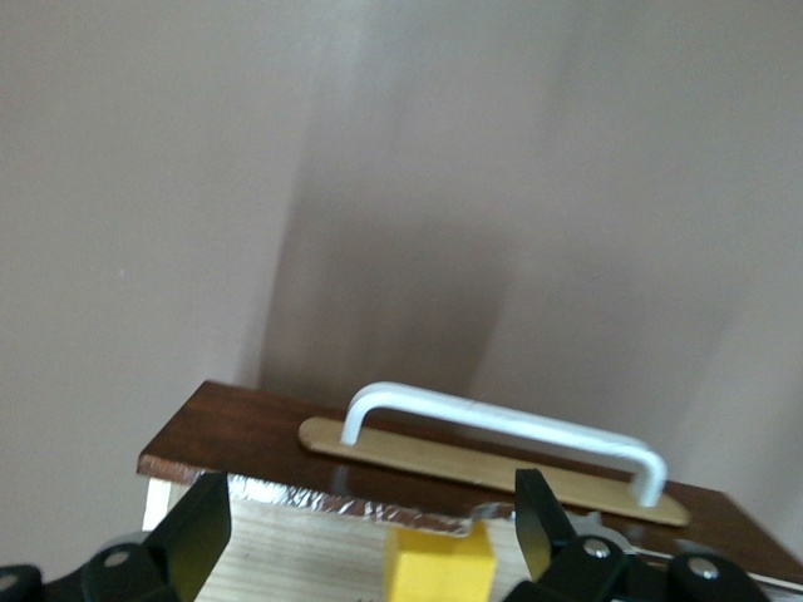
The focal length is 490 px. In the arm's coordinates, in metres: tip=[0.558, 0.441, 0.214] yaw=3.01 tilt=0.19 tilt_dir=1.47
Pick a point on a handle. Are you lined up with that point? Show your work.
Handle: pixel (392, 395)
Going straight down, the gripper lands at: (378, 389)
Offset right in the picture ≈ 0.005 m
Offset up in the picture ≈ -0.003 m
Picture right, in the arm's axes = (cos(yaw), sin(yaw)) = (cos(3.01), sin(3.01)) = (-0.991, 0.131)
Picture up, in the arm's axes = (-sin(yaw), cos(yaw)) = (-0.131, -0.991)
Move = offset right × picture right + offset up × picture up = 0.005 × (-0.991, 0.131) + (-0.003) × (-0.131, -0.991) = (-0.005, 0.004) m
Goal = tip + move = (0.558, 0.441) + (-0.005, 0.004) = (0.553, 0.445) m
Distance to move = √((-0.005)² + 0.004²) = 0.006 m
Lined up (within 0.02 m)? 0.006 < 0.02, so yes
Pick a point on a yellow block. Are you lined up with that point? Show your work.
Yellow block: pixel (433, 567)
Going straight down, the gripper lands at: (378, 389)
Offset right in the picture ≈ 0.024 m
Offset up in the picture ≈ -0.084 m
Picture right, in the arm's axes = (cos(yaw), sin(yaw)) = (cos(3.01), sin(3.01)) = (-0.991, 0.131)
Picture up, in the arm's axes = (-sin(yaw), cos(yaw)) = (-0.131, -0.991)
Move = offset right × picture right + offset up × picture up = 0.024 × (-0.991, 0.131) + (-0.084) × (-0.131, -0.991) = (-0.013, 0.086) m
Goal = tip + move = (0.558, 0.441) + (-0.013, 0.086) = (0.545, 0.527) m
Distance to move = √((-0.013)² + 0.086²) = 0.087 m
Lined up (within 0.02 m)? 0.087 ≥ 0.02, so no
